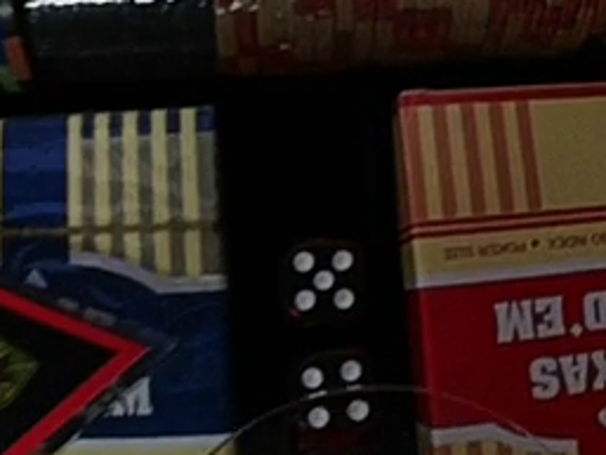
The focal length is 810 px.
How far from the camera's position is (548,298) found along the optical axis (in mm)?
134

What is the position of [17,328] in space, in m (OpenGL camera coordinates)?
(-0.045, -0.017, -0.122)

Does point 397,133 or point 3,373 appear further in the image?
point 397,133

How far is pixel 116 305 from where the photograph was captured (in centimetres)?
13.2

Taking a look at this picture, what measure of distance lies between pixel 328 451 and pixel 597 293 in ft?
0.177

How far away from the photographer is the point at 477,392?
0.133 metres

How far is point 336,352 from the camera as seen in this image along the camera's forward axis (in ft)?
0.463

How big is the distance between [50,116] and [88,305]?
0.034 m

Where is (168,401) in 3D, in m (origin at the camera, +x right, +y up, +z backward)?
(-0.022, -0.029, -0.130)

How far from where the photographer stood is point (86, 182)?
135 mm

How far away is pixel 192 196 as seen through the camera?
0.444ft

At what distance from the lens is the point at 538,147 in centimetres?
13.8

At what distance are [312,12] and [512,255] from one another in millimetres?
54

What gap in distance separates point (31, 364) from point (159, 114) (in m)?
0.048

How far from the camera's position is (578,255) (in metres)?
0.135

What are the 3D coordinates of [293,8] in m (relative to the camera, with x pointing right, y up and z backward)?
(-0.002, 0.036, -0.130)

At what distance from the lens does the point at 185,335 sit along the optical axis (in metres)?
0.132

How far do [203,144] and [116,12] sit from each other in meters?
0.027
